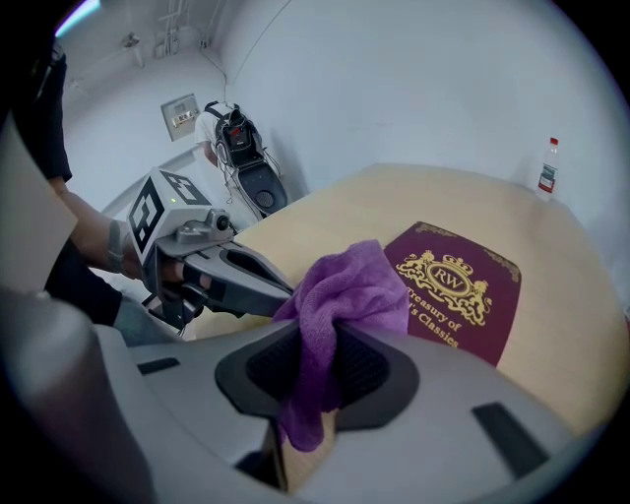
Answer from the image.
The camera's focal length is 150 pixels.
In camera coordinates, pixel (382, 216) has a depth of 327 mm.
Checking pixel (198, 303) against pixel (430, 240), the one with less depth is pixel (198, 303).
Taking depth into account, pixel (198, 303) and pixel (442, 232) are 301 mm apart.
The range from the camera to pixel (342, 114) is 770 mm.
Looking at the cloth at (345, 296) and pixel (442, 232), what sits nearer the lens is the cloth at (345, 296).
